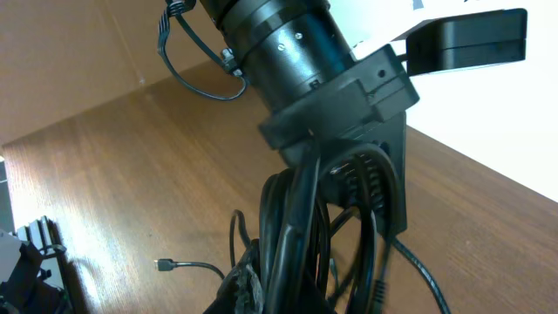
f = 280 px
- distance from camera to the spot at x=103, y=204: 57.9 centimetres.
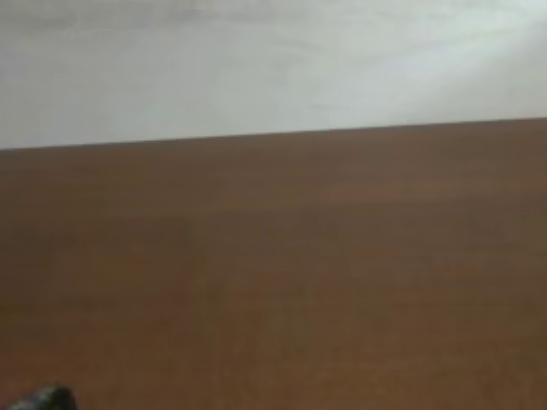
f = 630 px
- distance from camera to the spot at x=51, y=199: 57.3 centimetres.
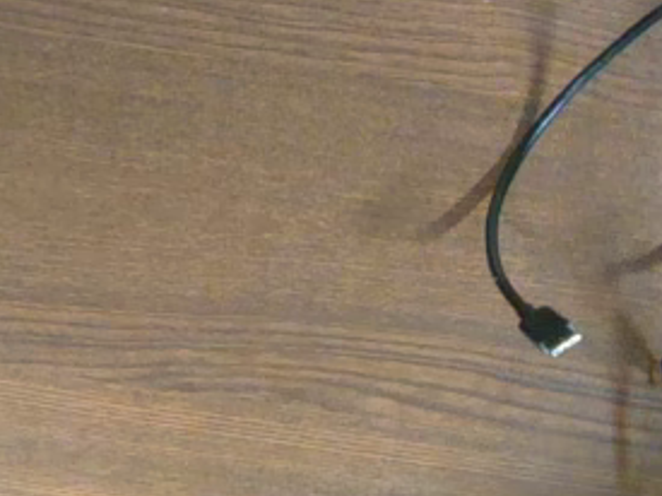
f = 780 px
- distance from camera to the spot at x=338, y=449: 39.2 centimetres.
